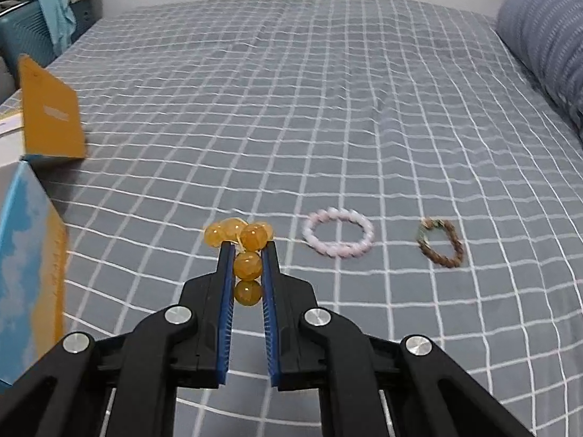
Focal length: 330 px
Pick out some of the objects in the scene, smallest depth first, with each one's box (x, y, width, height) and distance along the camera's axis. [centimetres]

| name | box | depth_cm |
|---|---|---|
| pink bead bracelet | [302, 207, 72, 51] | 31.8 |
| brown bead bracelet | [417, 218, 47, 50] | 32.8 |

